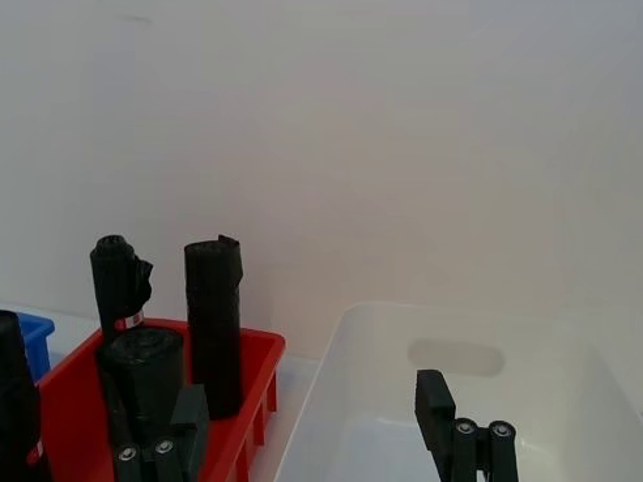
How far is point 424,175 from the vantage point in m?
0.48

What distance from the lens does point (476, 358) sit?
44.3cm

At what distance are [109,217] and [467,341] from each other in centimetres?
41.0

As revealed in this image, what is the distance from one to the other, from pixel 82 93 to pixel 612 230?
538 mm

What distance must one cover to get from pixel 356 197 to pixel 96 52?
31.0 cm

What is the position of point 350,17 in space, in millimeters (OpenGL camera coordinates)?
(26, 197, -450)

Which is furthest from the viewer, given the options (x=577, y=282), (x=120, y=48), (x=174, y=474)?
(x=120, y=48)

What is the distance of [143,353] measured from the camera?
270 mm

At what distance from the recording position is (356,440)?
1.474 feet

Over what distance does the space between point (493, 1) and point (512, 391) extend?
1.057ft

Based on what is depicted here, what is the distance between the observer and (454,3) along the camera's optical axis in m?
0.43

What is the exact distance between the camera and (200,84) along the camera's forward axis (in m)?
0.51

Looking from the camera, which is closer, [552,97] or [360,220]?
[552,97]

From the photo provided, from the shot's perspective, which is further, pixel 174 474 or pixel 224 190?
pixel 224 190

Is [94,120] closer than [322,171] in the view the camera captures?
No

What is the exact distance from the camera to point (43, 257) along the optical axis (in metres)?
0.63

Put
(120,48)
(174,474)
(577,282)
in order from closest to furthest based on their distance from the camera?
(174,474)
(577,282)
(120,48)

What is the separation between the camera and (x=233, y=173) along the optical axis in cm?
52.8

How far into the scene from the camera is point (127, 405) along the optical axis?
26.7 cm

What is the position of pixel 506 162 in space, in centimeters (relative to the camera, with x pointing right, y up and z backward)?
(16.2, 6.9, -45.8)

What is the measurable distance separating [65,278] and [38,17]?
30.4 centimetres

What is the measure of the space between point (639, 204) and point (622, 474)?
0.745ft

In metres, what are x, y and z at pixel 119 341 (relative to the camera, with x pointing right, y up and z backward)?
(-0.112, -0.056, -0.280)
